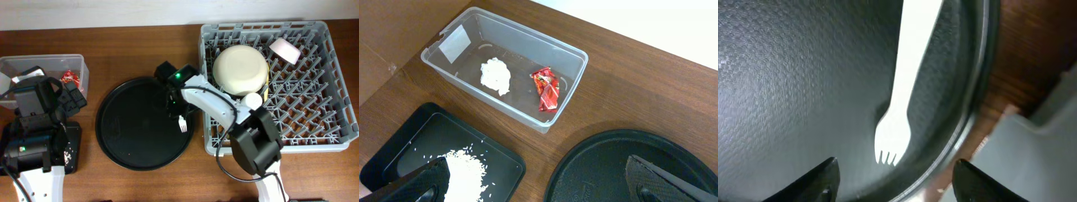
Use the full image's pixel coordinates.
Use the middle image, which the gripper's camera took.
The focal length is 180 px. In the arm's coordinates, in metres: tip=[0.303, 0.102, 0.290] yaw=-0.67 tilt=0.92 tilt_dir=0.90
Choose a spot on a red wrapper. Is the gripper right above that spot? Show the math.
Red wrapper: pixel (547, 89)
Spot straight below the gripper: (539, 184)
Error right in the picture ≈ 0.018 m
Error up in the picture ≈ 0.198 m
Picture right, in the arm's axes = (cos(yaw), sin(yaw)) = (cos(-0.67), sin(-0.67)) = (0.784, -0.621)
Picture up, in the arm's axes = (-sin(yaw), cos(yaw)) = (0.621, 0.784)
Move = error right * picture right + error up * picture up = 0.018 * (0.784, -0.621) + 0.198 * (0.621, 0.784) = (0.137, 0.144) m
New position = tip + move = (0.303, 0.102) + (0.137, 0.144) = (0.440, 0.246) m
Distance to move = sqrt(0.137^2 + 0.144^2) = 0.199 m
Lined up (within 0.02 m)? 0.199 >= 0.02, so no
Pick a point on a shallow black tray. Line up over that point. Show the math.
Shallow black tray: pixel (409, 134)
Spot straight below the gripper: (539, 184)
Error right in the picture ≈ -0.279 m
Error up in the picture ≈ 0.094 m
Picture right, in the arm's axes = (cos(yaw), sin(yaw)) = (cos(-0.67), sin(-0.67)) = (0.784, -0.621)
Picture up, in the arm's axes = (-sin(yaw), cos(yaw)) = (0.621, 0.784)
Move = error right * picture right + error up * picture up = -0.279 * (0.784, -0.621) + 0.094 * (0.621, 0.784) = (-0.160, 0.247) m
New position = tip + move = (0.303, 0.102) + (-0.160, 0.247) = (0.143, 0.349) m
Distance to move = sqrt((-0.160)^2 + 0.247^2) = 0.294 m
Lined up before moving (within 0.02 m)? 0.294 >= 0.02, so no
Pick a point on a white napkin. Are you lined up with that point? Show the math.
White napkin: pixel (496, 75)
Spot straight below the gripper: (539, 184)
Error right in the picture ≈ -0.101 m
Error up in the picture ≈ 0.232 m
Picture right, in the arm's axes = (cos(yaw), sin(yaw)) = (cos(-0.67), sin(-0.67)) = (0.784, -0.621)
Picture up, in the arm's axes = (-sin(yaw), cos(yaw)) = (0.621, 0.784)
Move = error right * picture right + error up * picture up = -0.101 * (0.784, -0.621) + 0.232 * (0.621, 0.784) = (0.065, 0.245) m
New position = tip + move = (0.303, 0.102) + (0.065, 0.245) = (0.368, 0.347) m
Distance to move = sqrt(0.065^2 + 0.245^2) = 0.253 m
Lined up (within 0.02 m)? 0.253 >= 0.02, so no
